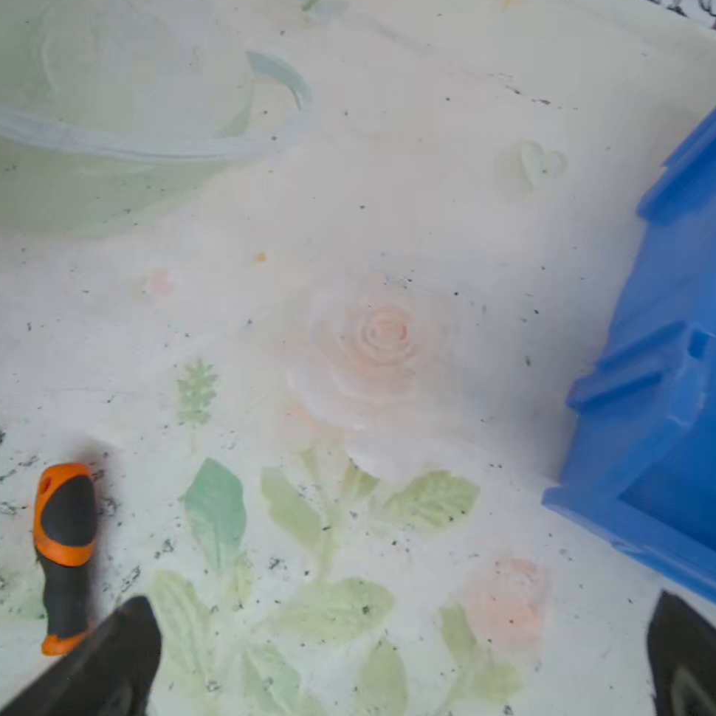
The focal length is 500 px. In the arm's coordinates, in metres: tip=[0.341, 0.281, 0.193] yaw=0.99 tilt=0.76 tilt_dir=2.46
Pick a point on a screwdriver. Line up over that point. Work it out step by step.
Screwdriver: pixel (63, 522)
Spot straight below the gripper: (370, 531)
Gap right in the picture ≈ -0.143 m
Gap up in the picture ≈ 0.007 m
Picture right, in the arm's axes = (cos(yaw), sin(yaw)) = (cos(0.99), sin(0.99)) = (0.549, 0.836)
Picture up, in the arm's axes = (-sin(yaw), cos(yaw)) = (-0.836, 0.549)
Move = gap right × picture right + gap up × picture up = -0.143 × (0.549, 0.836) + 0.007 × (-0.836, 0.549) = (-0.084, -0.116) m
Goal = tip + move = (0.341, 0.281) + (-0.084, -0.116) = (0.257, 0.165) m
Length of the move = √((-0.084)² + (-0.116)²) = 0.143 m
Lined up before the move (within 0.02 m)? 0.143 ≥ 0.02, so no
